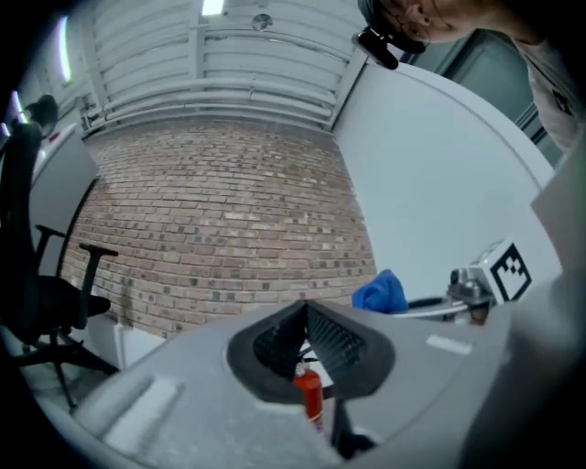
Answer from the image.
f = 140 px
pixel <250, 226> z-depth - 78.2 cm
pixel <329, 298> distance from viewpoint - 75.4 cm
straight-line distance pixel <384, 245> to pixel <250, 226> - 90.2 cm
pixel <281, 133>–pixel <406, 256> distance - 152.5 cm
pixel <181, 326> camera range - 47.9 cm
Euclidean pixel <179, 302>–pixel <329, 298> - 80.4 cm
